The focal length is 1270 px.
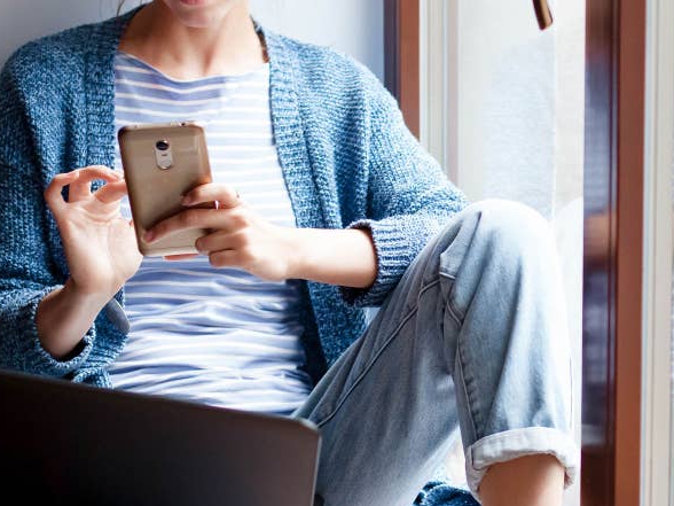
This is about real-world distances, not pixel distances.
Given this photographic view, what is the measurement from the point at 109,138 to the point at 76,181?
0.17 m

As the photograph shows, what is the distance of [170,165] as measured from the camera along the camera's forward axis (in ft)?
3.89

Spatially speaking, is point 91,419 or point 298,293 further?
point 298,293

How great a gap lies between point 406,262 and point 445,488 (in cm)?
33

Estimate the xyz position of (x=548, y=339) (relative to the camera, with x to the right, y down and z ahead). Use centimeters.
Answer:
(19, 8, 112)

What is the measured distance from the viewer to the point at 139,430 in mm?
1056

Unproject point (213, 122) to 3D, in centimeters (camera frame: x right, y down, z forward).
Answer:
(-14, -15, 149)

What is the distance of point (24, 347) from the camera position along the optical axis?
131 cm

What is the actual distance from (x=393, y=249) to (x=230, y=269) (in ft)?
0.74

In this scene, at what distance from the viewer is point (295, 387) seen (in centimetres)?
142

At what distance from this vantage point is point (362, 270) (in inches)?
52.0

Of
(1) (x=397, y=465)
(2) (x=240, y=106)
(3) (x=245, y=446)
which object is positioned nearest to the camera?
(3) (x=245, y=446)

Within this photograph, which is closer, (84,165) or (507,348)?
(507,348)

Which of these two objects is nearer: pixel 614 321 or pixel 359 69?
pixel 614 321

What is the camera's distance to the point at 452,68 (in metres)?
1.76

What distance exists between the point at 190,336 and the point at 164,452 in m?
0.37

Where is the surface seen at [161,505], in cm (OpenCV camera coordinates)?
(-15, 21, 110)

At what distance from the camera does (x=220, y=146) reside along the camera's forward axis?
1.49 meters

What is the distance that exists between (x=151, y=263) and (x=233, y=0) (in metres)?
0.31

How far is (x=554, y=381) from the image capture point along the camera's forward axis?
3.67 ft

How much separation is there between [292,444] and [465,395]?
193 millimetres

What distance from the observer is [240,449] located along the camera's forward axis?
3.39 feet

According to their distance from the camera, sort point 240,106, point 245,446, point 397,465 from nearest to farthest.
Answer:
point 245,446, point 397,465, point 240,106
